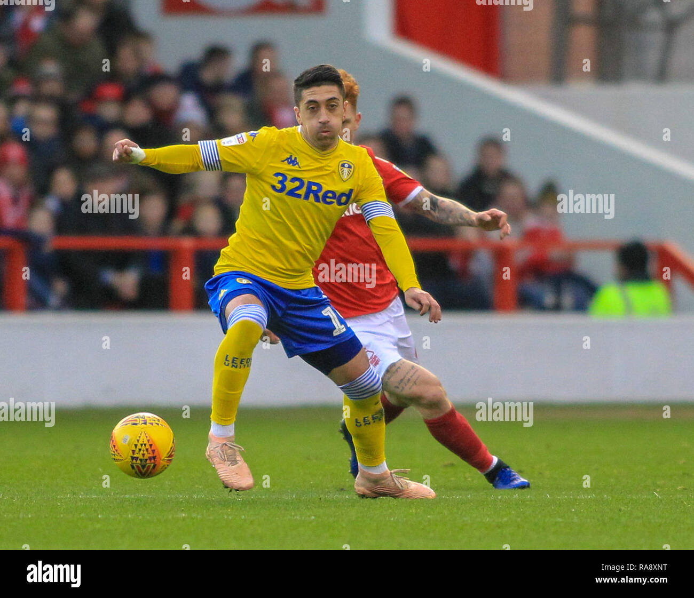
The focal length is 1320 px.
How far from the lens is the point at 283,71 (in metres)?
16.4

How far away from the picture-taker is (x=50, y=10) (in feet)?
48.1

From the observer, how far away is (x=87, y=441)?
9.66 m

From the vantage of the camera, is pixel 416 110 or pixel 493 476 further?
pixel 416 110

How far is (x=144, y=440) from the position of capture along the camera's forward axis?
22.0 ft

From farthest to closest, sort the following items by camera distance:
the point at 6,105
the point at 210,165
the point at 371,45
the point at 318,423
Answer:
the point at 371,45 > the point at 6,105 > the point at 318,423 > the point at 210,165

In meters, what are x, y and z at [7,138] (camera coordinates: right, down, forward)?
(-3.40, -1.61, 13.26)

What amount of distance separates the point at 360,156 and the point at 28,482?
2595 mm

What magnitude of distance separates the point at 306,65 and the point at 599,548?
12175 millimetres

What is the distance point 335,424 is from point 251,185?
518cm

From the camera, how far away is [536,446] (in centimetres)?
973

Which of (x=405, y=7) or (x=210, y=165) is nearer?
(x=210, y=165)

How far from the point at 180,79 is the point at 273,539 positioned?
9.89m

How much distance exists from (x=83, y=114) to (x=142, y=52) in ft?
4.20

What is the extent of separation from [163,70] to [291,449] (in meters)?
7.44

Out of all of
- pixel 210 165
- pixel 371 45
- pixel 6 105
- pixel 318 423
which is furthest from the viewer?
pixel 371 45

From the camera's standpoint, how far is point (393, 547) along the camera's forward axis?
203 inches

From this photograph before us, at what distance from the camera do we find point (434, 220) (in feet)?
23.5

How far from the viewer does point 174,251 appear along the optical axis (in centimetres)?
1255

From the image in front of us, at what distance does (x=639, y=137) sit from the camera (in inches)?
671

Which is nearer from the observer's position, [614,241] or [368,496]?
[368,496]

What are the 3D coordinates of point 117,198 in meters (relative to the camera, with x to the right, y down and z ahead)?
(-2.22, -0.98, 12.79)

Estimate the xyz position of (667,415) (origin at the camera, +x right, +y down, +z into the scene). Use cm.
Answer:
(299, 109, 1233)
